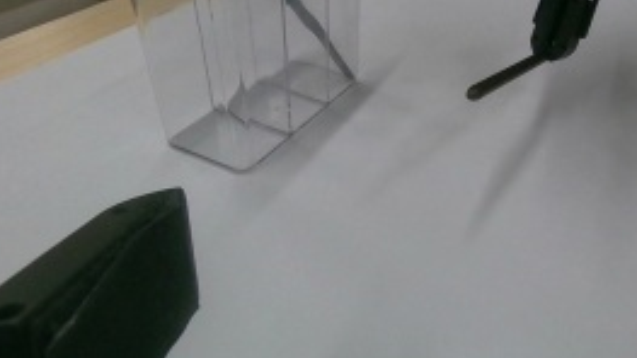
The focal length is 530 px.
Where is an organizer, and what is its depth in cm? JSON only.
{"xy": [248, 30], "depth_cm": 24.5}
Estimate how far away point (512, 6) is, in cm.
50.7
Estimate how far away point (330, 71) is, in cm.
33.0
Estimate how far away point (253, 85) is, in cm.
26.3
